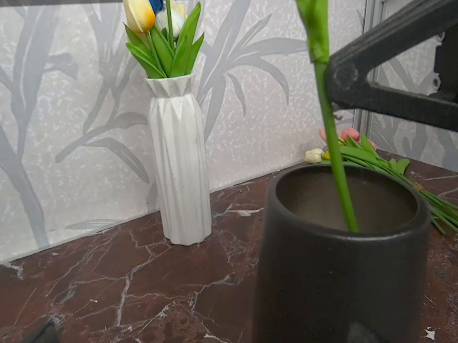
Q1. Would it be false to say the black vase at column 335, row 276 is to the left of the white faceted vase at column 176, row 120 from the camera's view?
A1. yes

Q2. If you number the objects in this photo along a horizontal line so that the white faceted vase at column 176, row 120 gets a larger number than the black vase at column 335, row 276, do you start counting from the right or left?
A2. right

